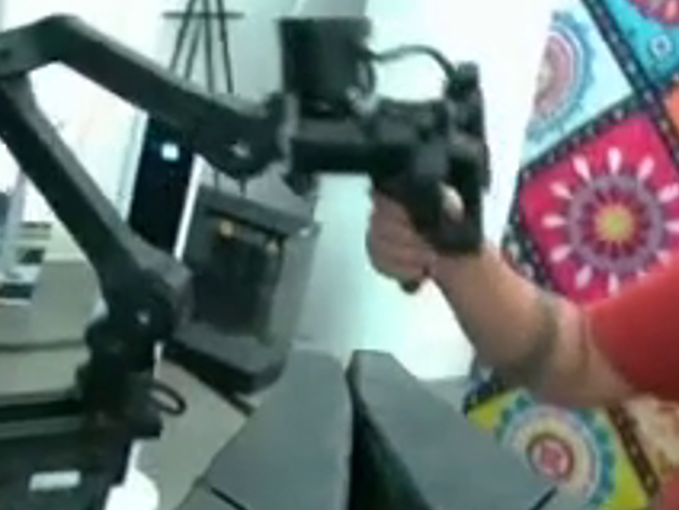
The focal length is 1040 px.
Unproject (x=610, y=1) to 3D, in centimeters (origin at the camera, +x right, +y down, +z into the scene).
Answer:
(46.4, -44.1, 185.0)

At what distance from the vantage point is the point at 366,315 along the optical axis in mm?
3374

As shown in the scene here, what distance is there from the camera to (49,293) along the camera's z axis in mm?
3302

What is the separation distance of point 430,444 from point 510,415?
2016mm

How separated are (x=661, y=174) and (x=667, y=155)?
3.4 centimetres

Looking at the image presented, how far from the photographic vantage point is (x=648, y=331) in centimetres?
93.4

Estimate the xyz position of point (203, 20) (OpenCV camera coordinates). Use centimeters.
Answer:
(-49.4, -84.0, 367.6)

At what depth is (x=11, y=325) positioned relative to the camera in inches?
120.10

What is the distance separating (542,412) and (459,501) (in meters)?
1.994

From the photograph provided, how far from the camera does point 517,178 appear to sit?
1.990 m

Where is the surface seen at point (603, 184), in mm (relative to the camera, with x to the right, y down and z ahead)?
(461, -127, 1897)

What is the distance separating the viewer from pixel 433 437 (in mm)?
84

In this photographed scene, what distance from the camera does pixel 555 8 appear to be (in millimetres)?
1908

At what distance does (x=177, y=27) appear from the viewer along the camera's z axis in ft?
11.352

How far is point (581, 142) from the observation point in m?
1.911
